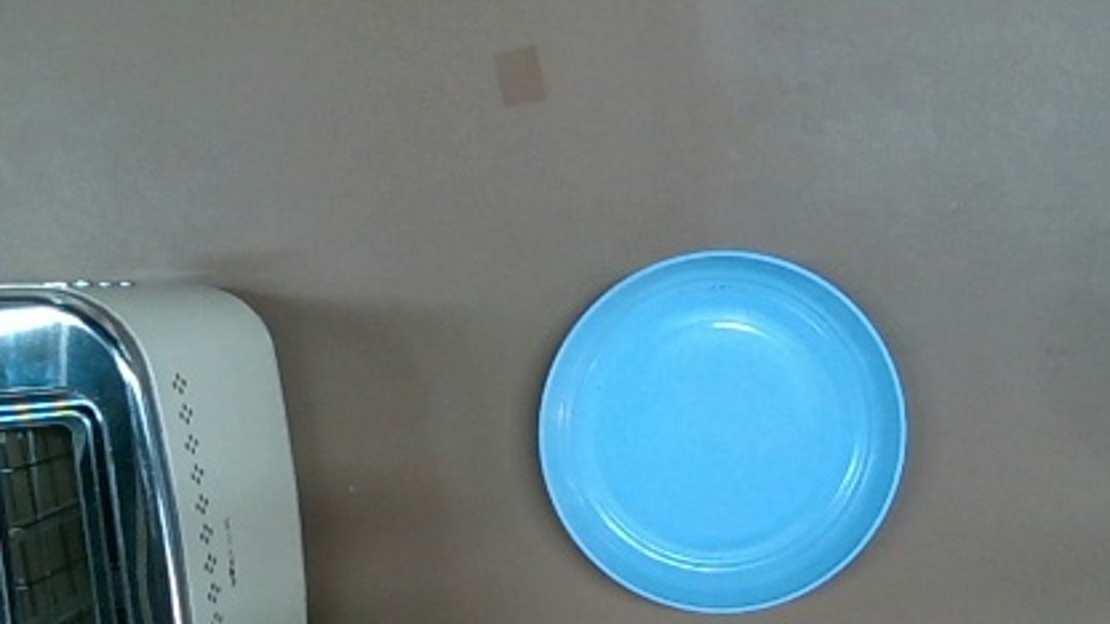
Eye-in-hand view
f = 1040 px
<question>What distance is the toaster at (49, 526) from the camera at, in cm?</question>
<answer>Approx. 43.4 cm.</answer>
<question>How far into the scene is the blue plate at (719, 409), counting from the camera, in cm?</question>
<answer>Approx. 57.7 cm.</answer>
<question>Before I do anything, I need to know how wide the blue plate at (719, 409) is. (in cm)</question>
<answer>Approx. 20.0 cm.</answer>
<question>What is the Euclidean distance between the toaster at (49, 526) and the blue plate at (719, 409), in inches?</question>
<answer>Approx. 13.3 in.</answer>
